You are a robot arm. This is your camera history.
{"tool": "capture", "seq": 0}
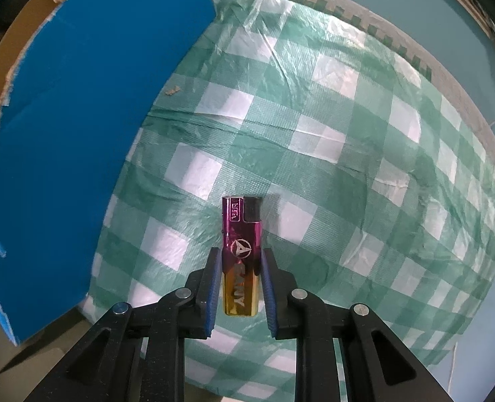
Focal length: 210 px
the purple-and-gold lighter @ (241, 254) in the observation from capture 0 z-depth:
11.7 cm
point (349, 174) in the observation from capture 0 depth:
13.1 cm
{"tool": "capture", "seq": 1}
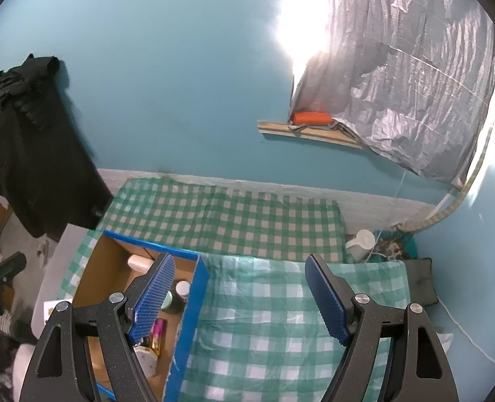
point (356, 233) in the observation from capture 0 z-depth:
13.4 cm
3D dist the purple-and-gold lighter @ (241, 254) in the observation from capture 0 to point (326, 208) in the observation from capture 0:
6.5 cm
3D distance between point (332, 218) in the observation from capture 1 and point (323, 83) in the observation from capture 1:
57.9 cm
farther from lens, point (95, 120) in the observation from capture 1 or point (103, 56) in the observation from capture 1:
point (95, 120) in the observation from capture 1
